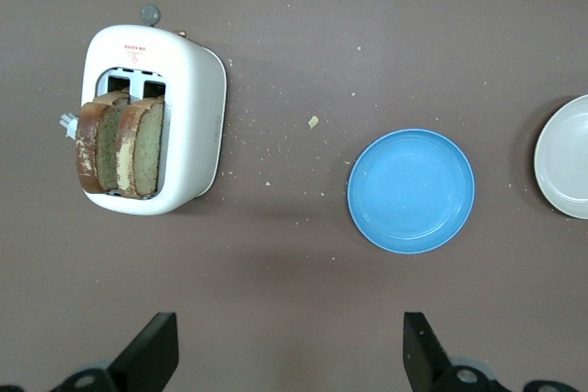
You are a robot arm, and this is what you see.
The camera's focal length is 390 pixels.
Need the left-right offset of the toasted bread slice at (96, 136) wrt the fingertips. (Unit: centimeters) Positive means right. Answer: -20.9
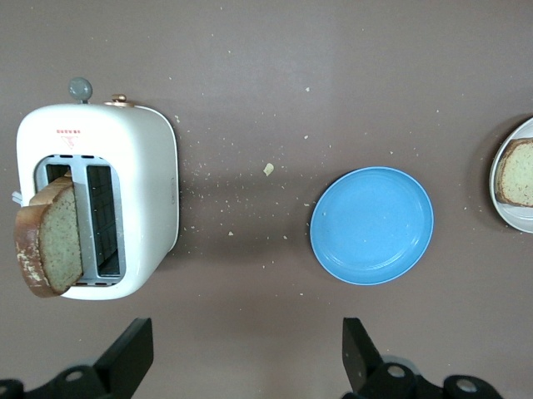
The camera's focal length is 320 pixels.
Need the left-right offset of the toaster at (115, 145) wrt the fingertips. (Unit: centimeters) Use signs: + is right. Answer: -14.8
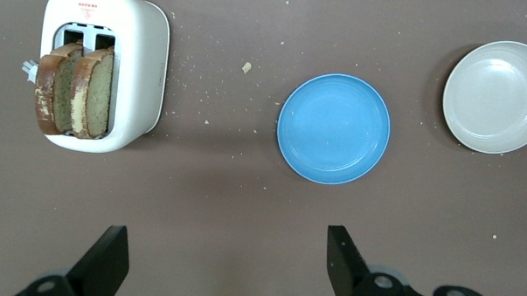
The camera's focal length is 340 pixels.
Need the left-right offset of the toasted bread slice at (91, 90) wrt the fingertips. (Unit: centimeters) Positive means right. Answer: -17.2
